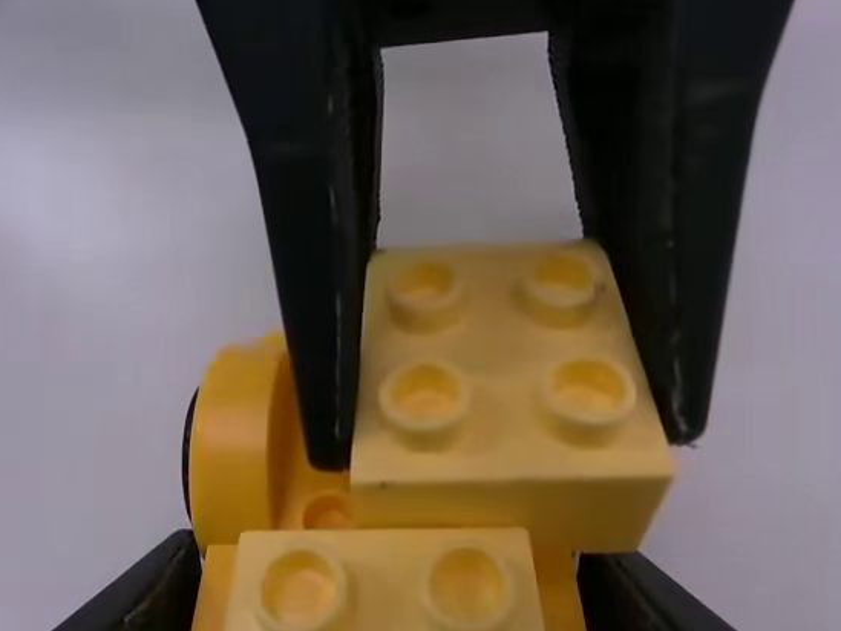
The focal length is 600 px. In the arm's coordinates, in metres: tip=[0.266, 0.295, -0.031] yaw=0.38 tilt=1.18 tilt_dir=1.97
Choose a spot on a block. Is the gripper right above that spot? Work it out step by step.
Block: pixel (512, 351)
Spot straight below the gripper: (393, 564)
Offset right in the image ~ 0.016 m
Offset up in the image ~ 0.009 m
Image right, in the arm's axes = (cos(yaw), sin(yaw)) = (cos(0.38), sin(0.38)) = (0.929, 0.371)
Image up, in the arm's axes = (-sin(yaw), cos(yaw)) = (-0.371, 0.929)
Move = offset right * image right + offset up * image up = 0.016 * (0.929, 0.371) + 0.009 * (-0.371, 0.929) = (0.012, 0.014) m
Target = tip + move = (0.266, 0.295) + (0.012, 0.014) = (0.278, 0.309) m
Distance to move = sqrt(0.012**2 + 0.014**2) = 0.018 m
Lined up (within 0.02 m)? 0.018 < 0.02, so yes
